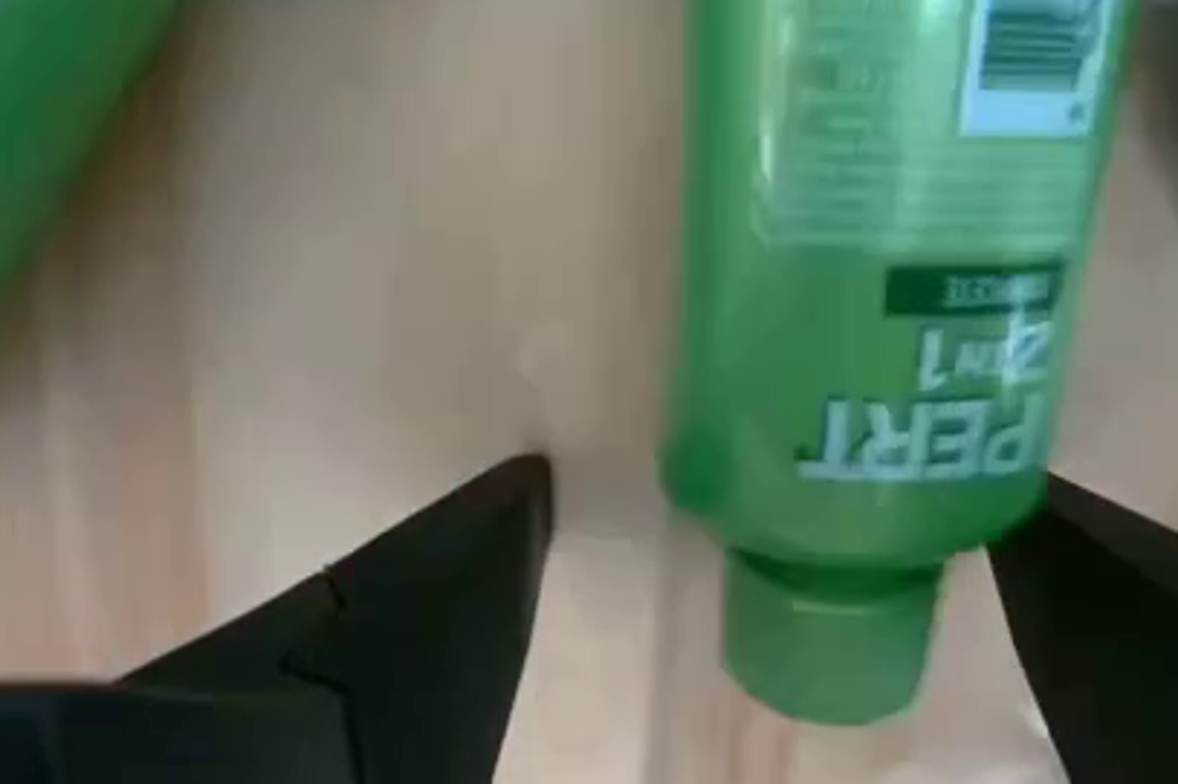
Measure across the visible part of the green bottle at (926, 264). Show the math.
True size ~ 3.2 cm
Edges: (687, 254), (1080, 271)
Apparent size = sqrt((1080 - 687)**2 + (271 - 254)**2) = 393 px
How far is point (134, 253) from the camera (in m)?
0.098
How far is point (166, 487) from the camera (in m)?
0.107
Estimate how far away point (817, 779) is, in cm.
12.3
